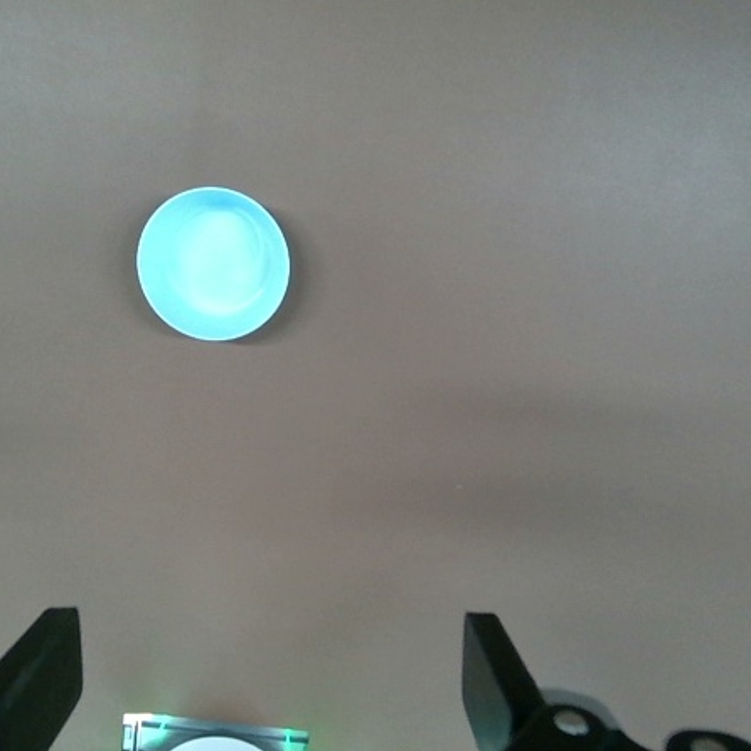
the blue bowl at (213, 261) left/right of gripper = Left
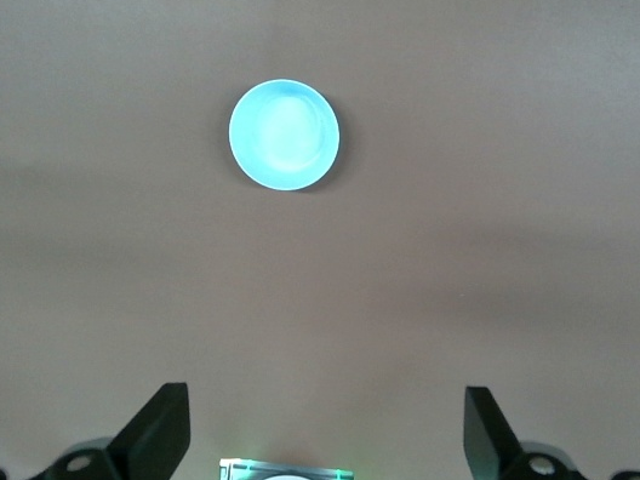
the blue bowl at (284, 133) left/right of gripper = Left
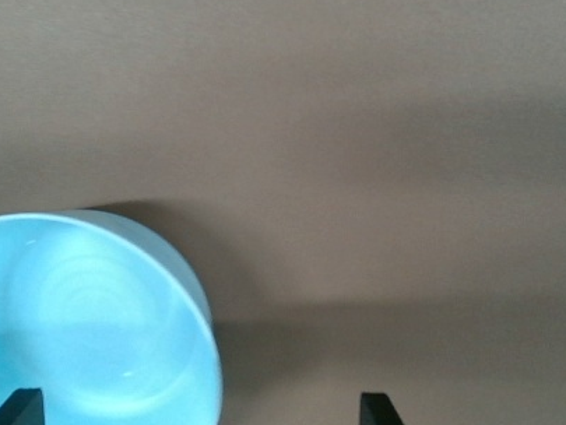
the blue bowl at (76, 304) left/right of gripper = Left
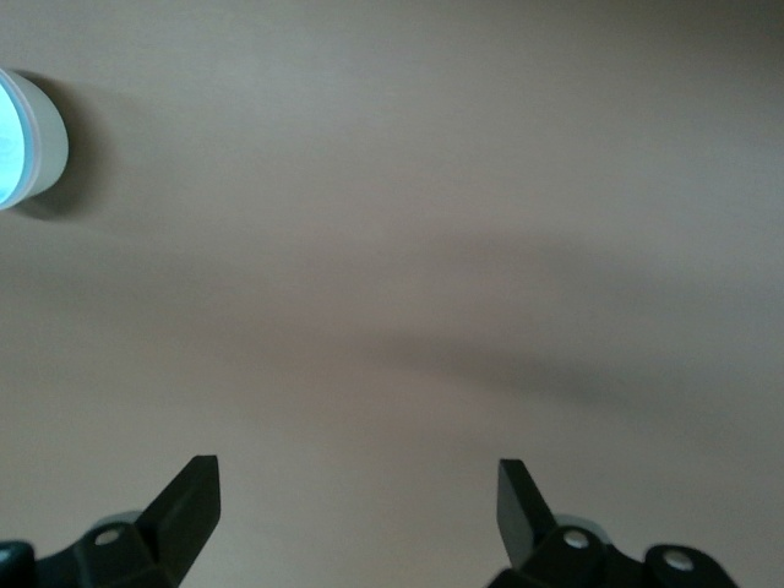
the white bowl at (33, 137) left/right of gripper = Left
